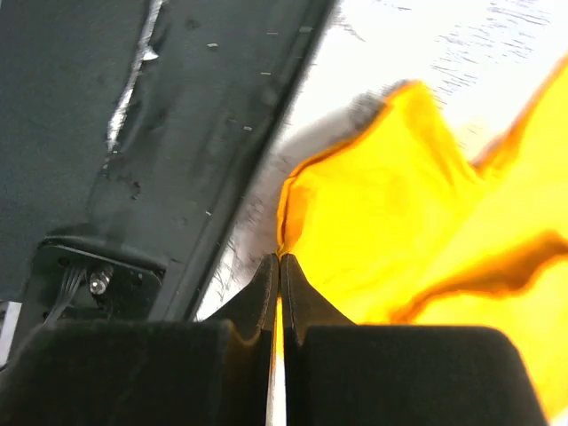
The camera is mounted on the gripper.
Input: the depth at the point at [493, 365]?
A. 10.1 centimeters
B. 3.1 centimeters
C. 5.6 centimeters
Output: B. 3.1 centimeters
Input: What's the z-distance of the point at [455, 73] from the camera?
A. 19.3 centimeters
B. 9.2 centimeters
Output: A. 19.3 centimeters
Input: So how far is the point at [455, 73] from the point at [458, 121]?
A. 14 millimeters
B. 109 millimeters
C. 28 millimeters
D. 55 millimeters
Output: C. 28 millimeters
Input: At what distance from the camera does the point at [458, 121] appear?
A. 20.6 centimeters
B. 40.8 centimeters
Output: A. 20.6 centimeters
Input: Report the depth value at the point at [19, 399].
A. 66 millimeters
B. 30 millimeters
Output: B. 30 millimeters
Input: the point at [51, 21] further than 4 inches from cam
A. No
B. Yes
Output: B. Yes
